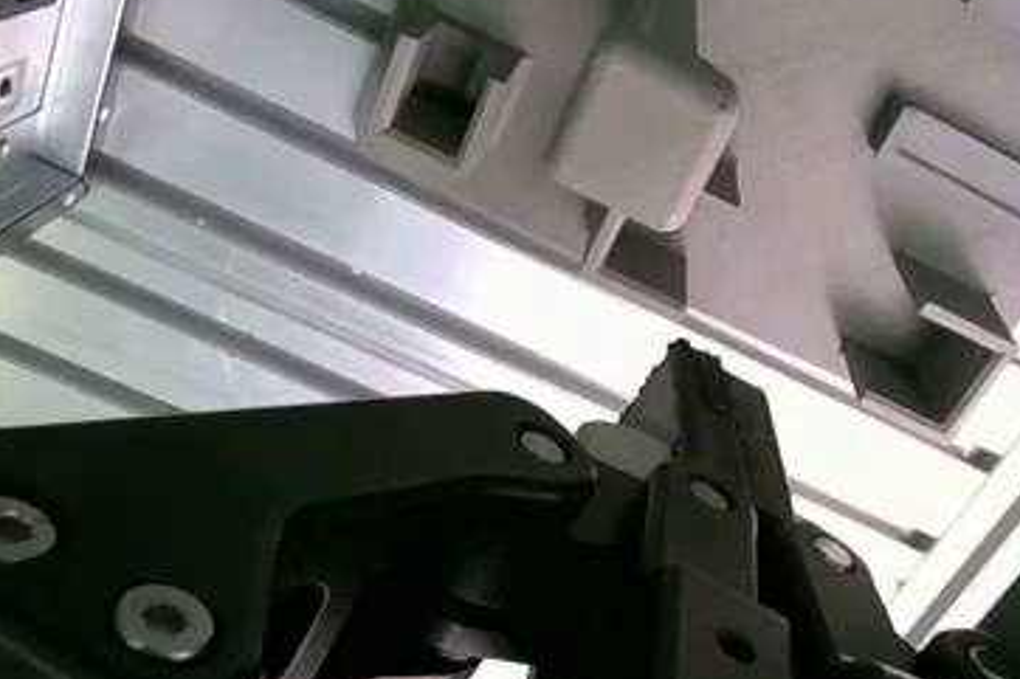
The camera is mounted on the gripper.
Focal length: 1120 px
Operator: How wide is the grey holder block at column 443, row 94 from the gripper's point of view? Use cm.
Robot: 3.5 cm.
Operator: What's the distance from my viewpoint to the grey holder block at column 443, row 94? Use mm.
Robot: 325 mm.
